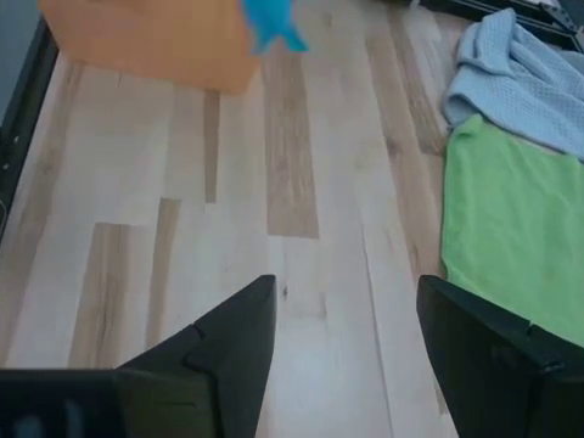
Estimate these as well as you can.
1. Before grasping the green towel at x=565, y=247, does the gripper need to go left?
No.
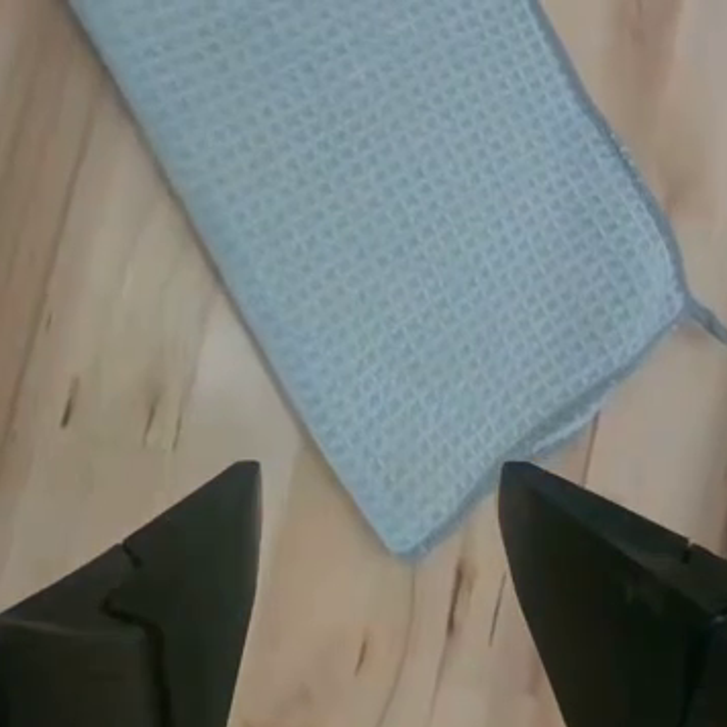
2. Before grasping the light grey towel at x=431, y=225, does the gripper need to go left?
No.
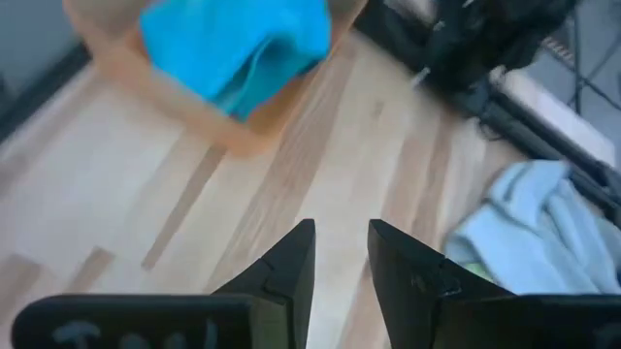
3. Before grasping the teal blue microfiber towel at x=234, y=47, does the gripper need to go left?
Yes.
